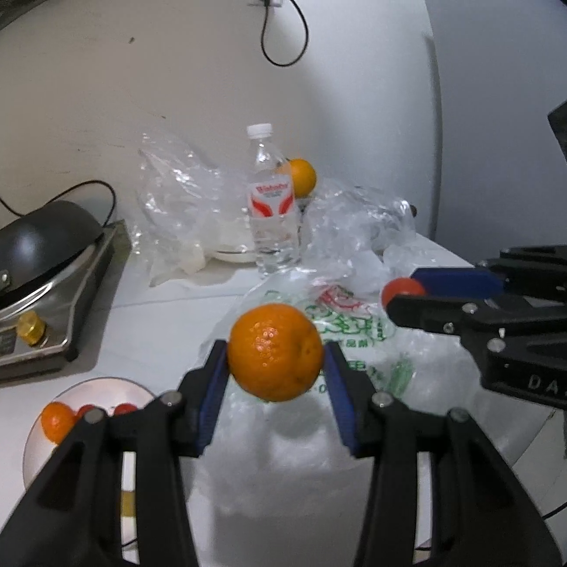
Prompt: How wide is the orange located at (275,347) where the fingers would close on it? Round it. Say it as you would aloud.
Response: four centimetres

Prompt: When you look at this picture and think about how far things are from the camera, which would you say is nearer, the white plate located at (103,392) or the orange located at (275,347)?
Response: the orange

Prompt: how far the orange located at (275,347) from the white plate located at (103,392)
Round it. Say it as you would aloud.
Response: twenty-two centimetres

